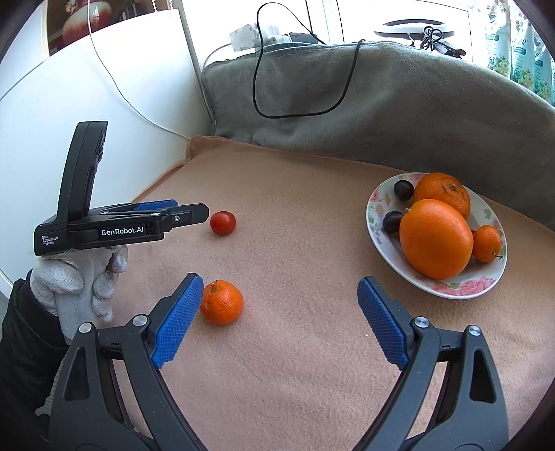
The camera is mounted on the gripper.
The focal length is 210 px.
If I'm looking through this camera, how far away is the surface at x=271, y=167? Report lengths in centimeters. Tell me briefly. Answer: The depth is 35.8 centimeters.
Next, the distance between the surface at x=454, y=280 and the surface at x=386, y=92. Report lengths in centimeters. Tell me briefly. Answer: About 22.3 centimeters apart.
Quick one: depth of the surface at x=351, y=145? Report lengths in centimeters. Tell me briefly. Answer: The surface at x=351, y=145 sits about 28.1 centimeters away.
distance the surface at x=340, y=89 and the surface at x=351, y=145
Report lengths in centimeters. Tell me briefly. Answer: Around 8.2 centimeters, point to point.
Give me the range from the camera to the surface at x=454, y=280. Report lengths in centimeters. Tell me briefly. Answer: 14.1 centimeters or so.
the surface at x=340, y=89 vs the surface at x=386, y=92, which is further away
Tell me briefly. Answer: The surface at x=340, y=89 is farther.
